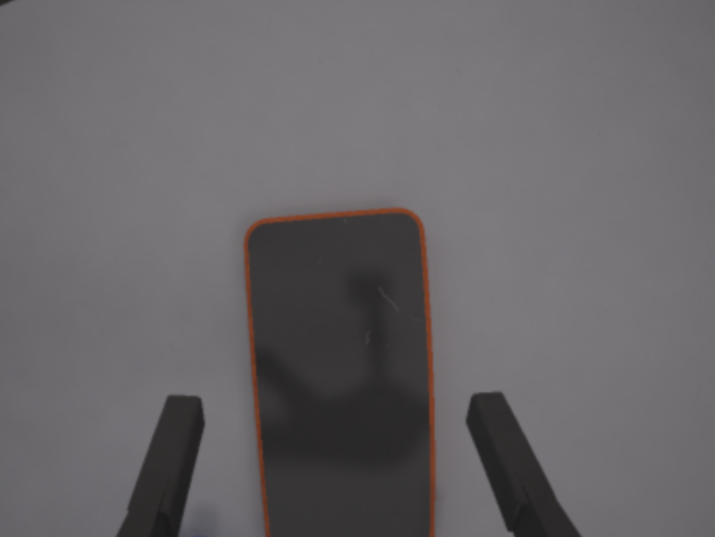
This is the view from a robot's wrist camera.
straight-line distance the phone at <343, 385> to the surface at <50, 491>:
16 cm.
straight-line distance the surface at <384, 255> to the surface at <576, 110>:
10 cm.
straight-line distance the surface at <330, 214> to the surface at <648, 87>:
16 cm.
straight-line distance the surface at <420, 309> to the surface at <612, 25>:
16 cm.
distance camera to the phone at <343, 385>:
18 cm.
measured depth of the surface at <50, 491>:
19 cm.
